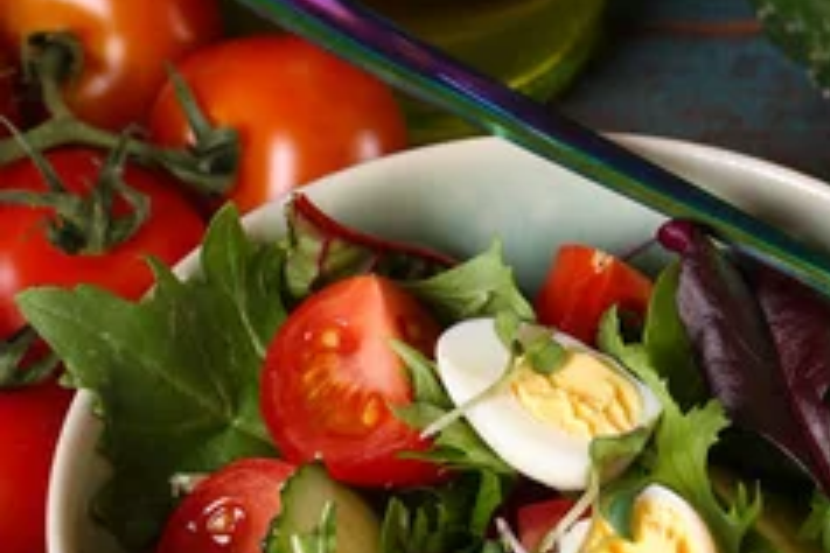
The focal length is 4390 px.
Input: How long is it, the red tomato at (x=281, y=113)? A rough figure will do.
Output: 0.04 metres end to end.
